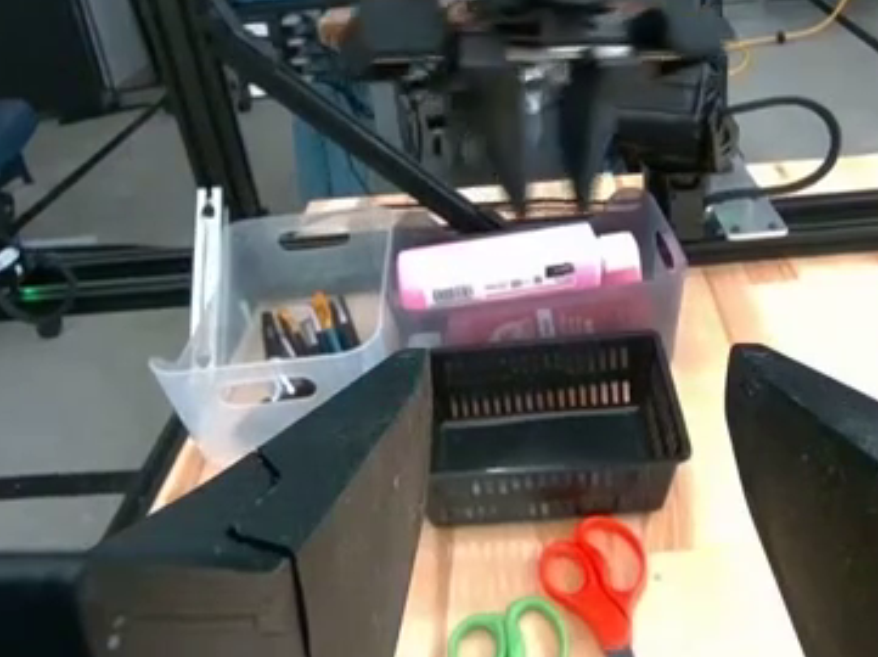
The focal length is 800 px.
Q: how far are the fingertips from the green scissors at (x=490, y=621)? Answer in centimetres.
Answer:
It measures 32.0 cm.
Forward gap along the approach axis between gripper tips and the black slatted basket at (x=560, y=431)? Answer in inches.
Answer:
About 13.0 in.
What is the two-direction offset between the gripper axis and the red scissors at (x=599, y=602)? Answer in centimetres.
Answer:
The alignment correction needed for the red scissors at (x=599, y=602) in the gripper's frame is 2.7 cm to the right and 23.8 cm down.
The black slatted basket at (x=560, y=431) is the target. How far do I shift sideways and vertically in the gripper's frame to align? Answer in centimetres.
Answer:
Move the gripper 1.3 cm to the right and 22.3 cm down.
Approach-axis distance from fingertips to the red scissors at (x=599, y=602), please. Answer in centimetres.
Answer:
20.4 cm from the fingertips.
